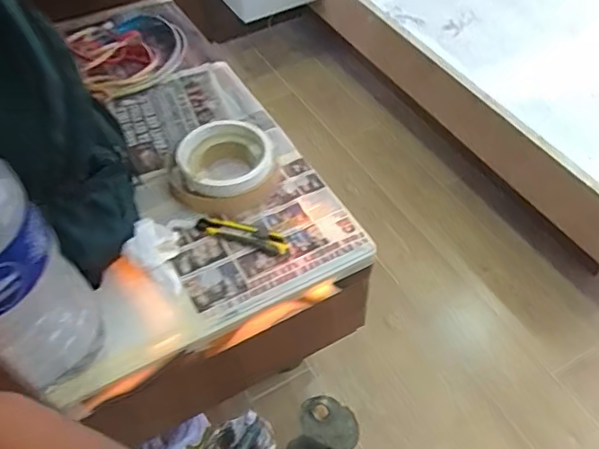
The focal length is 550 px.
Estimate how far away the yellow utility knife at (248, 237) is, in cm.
89.5
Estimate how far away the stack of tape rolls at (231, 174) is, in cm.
95.3
